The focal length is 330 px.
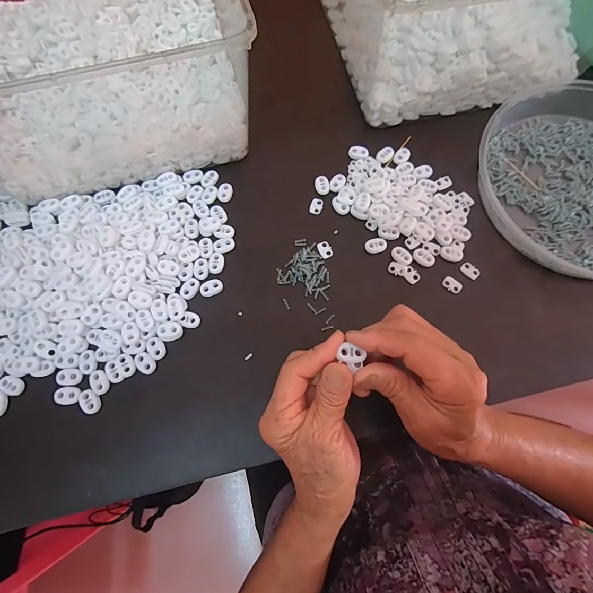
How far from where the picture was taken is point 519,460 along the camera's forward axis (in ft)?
0.801

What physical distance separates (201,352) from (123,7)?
394mm

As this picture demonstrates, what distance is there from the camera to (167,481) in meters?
0.285

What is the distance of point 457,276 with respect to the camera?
339 mm

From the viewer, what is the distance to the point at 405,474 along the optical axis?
34.3 centimetres

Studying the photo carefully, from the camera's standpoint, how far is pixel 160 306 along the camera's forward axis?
1.043 feet

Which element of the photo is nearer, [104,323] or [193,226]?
[104,323]

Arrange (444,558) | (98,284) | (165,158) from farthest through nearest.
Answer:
(165,158), (98,284), (444,558)

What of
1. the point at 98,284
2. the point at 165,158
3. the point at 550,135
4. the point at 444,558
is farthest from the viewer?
the point at 550,135

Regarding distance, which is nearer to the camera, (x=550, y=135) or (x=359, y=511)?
(x=359, y=511)

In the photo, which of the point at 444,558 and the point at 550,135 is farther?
the point at 550,135

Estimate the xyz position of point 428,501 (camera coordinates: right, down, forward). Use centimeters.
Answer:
(12.4, 19.2, 30.8)

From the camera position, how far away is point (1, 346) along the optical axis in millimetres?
312

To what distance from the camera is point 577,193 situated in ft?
1.186

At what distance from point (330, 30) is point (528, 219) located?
0.355m

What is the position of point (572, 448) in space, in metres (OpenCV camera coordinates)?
(0.218, 0.121, 0.261)

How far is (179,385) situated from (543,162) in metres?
0.465

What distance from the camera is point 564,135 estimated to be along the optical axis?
389mm

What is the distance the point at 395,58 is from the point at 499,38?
0.355ft

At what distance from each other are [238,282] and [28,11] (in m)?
0.378

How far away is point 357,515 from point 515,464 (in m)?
0.156

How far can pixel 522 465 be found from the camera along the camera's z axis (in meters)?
0.245

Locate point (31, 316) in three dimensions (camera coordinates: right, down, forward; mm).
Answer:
(-248, 19, 308)
